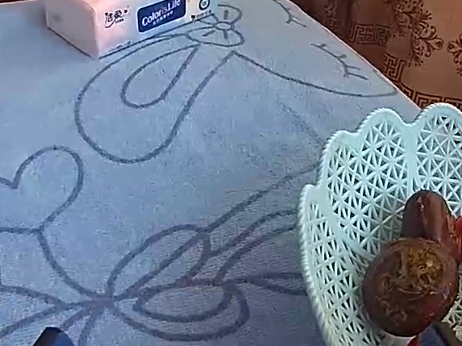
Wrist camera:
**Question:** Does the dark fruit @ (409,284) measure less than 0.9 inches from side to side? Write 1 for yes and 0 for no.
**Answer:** 0

